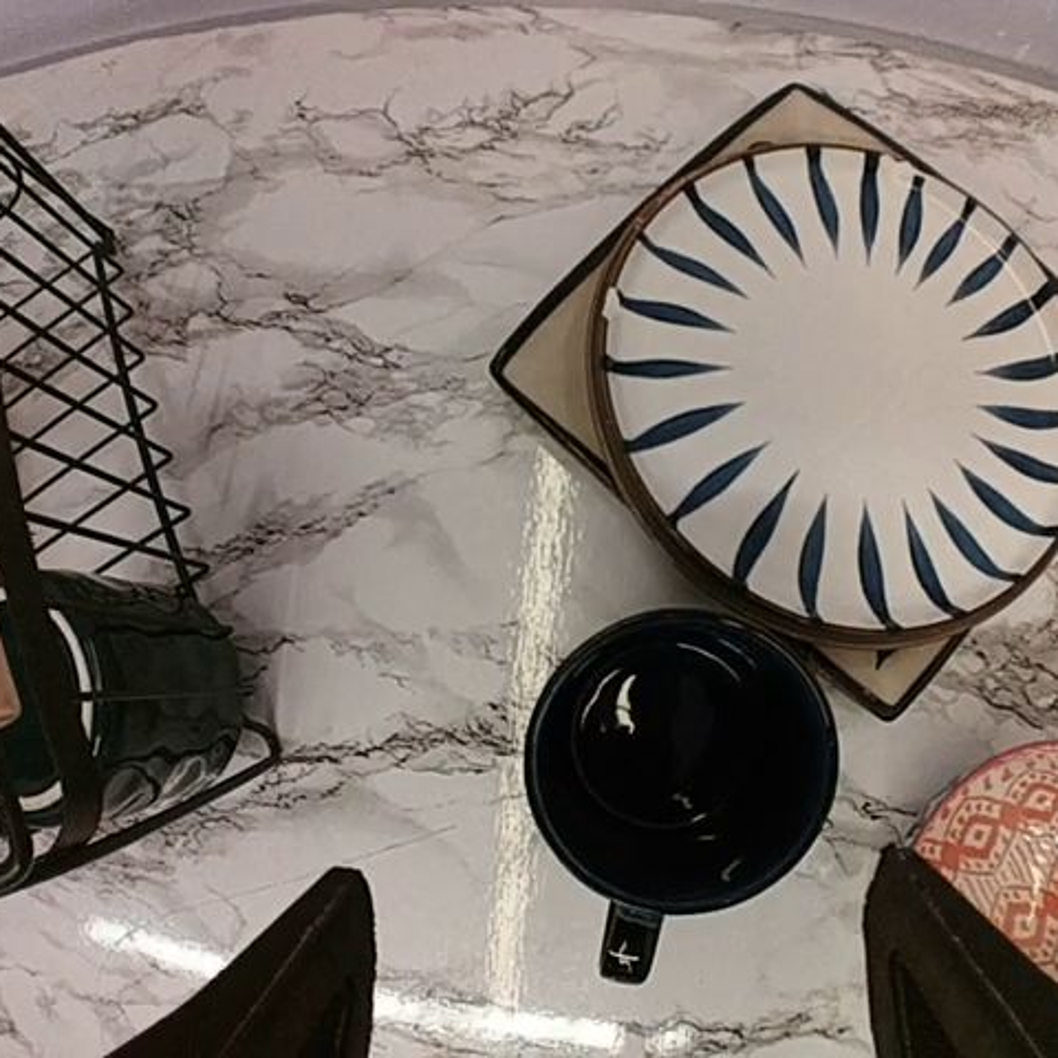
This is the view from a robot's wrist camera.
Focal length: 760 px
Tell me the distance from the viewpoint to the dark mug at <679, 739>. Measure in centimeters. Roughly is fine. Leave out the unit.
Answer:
28
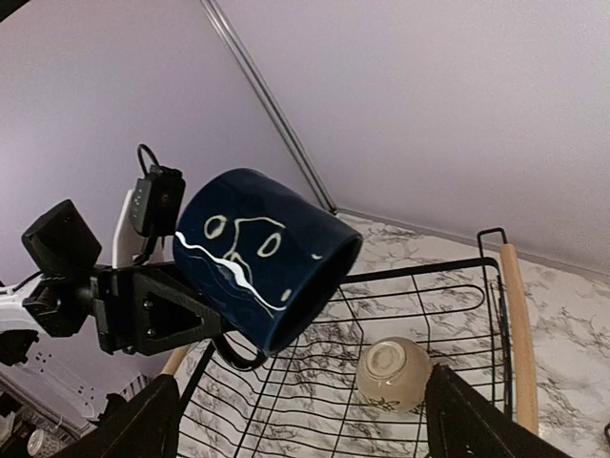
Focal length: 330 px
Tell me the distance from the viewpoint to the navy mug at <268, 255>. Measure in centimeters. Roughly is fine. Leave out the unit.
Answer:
16
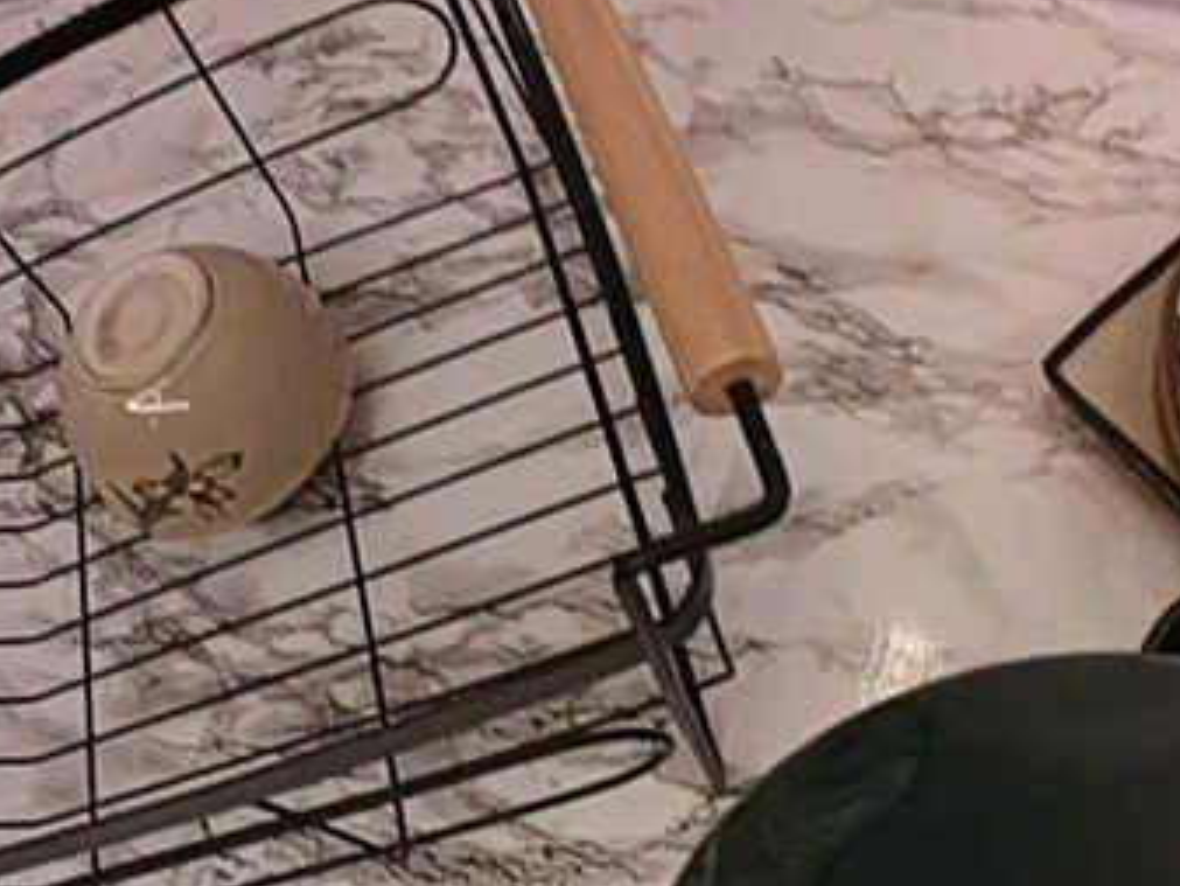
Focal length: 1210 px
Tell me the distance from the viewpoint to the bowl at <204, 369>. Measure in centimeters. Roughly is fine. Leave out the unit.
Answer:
40
